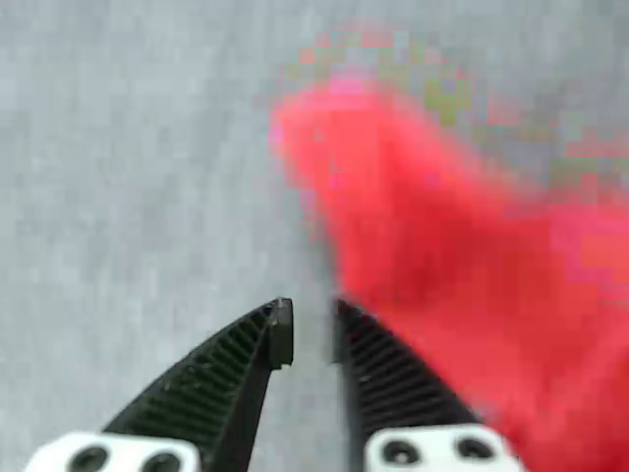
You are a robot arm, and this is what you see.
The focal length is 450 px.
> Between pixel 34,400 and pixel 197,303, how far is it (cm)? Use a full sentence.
The segment joining pixel 197,303 and pixel 34,400 has a length of 7.5 centimeters.
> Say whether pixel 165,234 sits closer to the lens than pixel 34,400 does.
Yes.
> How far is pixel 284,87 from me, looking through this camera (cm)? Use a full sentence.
Relative to the camera, pixel 284,87 sits at a depth of 11.1 centimeters.
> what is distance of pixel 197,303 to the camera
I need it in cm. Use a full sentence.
In camera coordinates, pixel 197,303 has a depth of 13.9 centimeters.
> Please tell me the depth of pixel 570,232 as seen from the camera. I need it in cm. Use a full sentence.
The distance from the camera to pixel 570,232 comes out to 12.5 centimeters.
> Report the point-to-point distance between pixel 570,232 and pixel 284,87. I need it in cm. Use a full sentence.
The straight-line distance between pixel 570,232 and pixel 284,87 is 8.8 centimeters.
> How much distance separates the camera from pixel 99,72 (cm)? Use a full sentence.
In this image, the depth of pixel 99,72 is roughly 10.9 centimeters.
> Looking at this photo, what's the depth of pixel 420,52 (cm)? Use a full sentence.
Looking through the camera, pixel 420,52 is about 10.7 centimeters away.
